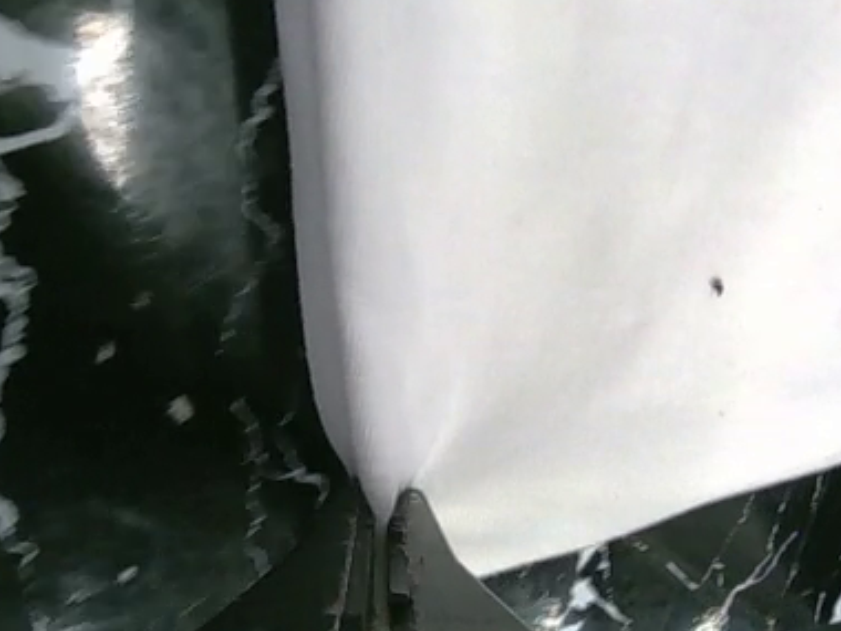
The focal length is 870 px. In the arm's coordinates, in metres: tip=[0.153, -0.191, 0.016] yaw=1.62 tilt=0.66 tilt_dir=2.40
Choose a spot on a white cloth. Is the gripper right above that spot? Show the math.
White cloth: pixel (698, 162)
Spot straight below the gripper: (358, 488)
Offset right in the image ≈ 0.054 m
Offset up in the image ≈ 0.057 m
Image right, in the arm's axes = (cos(yaw), sin(yaw)) = (cos(1.62), sin(1.62)) = (-0.049, 0.999)
Image up, in the arm's axes = (-sin(yaw), cos(yaw)) = (-0.999, -0.049)
Move = offset right · image right + offset up · image up = 0.054 · (-0.049, 0.999) + 0.057 · (-0.999, -0.049) = (-0.060, 0.051) m
Target = tip + move = (0.153, -0.191) + (-0.060, 0.051) = (0.093, -0.140) m
Length of the move = √((-0.060)² + 0.051²) = 0.079 m
Lined up (within 0.02 m)? 0.079 ≥ 0.02, so no
